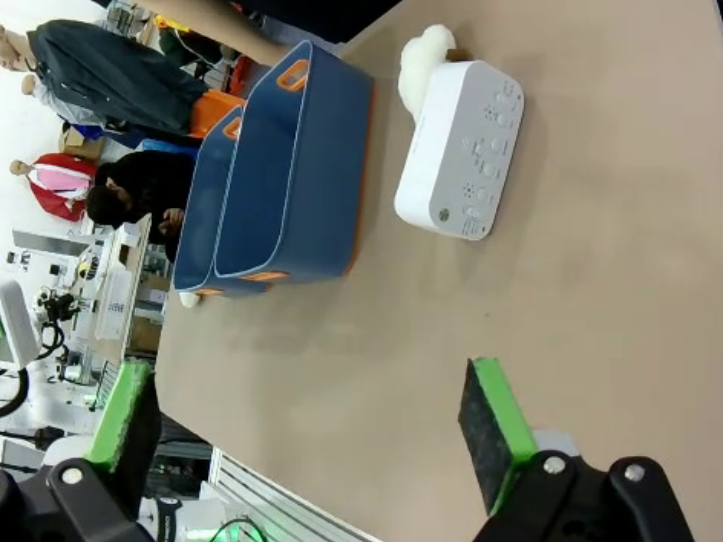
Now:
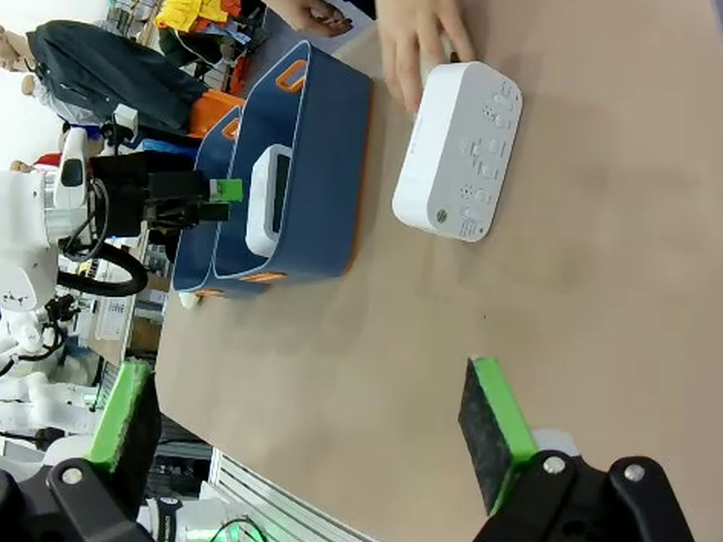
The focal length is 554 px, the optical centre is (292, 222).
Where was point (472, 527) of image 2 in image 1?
[472, 527]
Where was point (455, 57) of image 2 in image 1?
[457, 56]
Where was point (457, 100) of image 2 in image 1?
[459, 99]
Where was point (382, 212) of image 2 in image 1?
[383, 211]
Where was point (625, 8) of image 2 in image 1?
[627, 8]
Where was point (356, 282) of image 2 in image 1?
[357, 282]
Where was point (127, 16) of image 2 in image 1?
[128, 15]
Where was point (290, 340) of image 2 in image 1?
[290, 340]
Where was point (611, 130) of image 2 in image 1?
[614, 130]
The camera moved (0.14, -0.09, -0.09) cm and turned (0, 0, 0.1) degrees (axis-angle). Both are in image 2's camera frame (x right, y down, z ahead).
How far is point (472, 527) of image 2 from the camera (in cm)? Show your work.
Match in image 1: (472, 527)
Lens distortion: too large to triangulate
Depth by eye: about 34.9 cm
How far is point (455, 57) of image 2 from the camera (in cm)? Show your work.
Match in image 1: (457, 56)
Lens distortion: too large to triangulate
Depth by eye: about 49.1 cm
